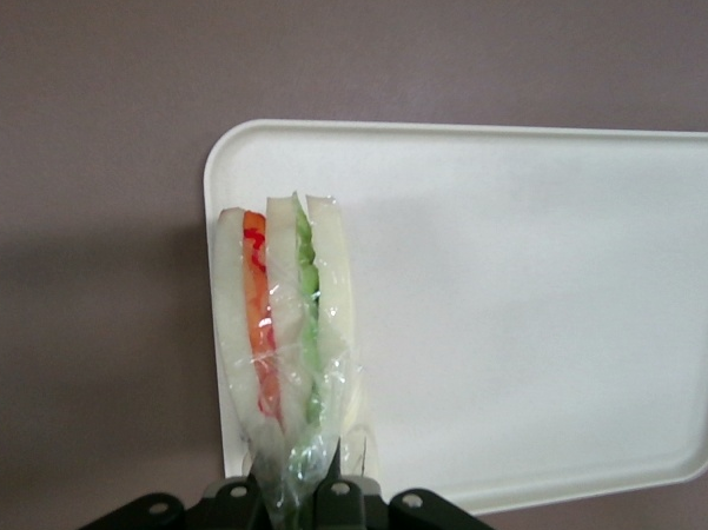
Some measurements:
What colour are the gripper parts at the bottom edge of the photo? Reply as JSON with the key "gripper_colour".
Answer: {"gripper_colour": "black"}
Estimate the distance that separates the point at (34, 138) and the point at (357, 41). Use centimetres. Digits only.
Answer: 17.7
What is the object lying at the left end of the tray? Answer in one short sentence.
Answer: It is a sandwich in clear plastic wrapping.
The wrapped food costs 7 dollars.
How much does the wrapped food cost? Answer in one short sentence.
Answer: It costs 7 dollars.
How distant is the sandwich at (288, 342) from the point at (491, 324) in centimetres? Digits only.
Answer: 20.4
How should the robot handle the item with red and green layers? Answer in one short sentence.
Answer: Hold it gently so the soft layers aren't squashed and the clear wrapping doesn't tear.
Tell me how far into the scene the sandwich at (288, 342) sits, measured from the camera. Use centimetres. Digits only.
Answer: 13.5
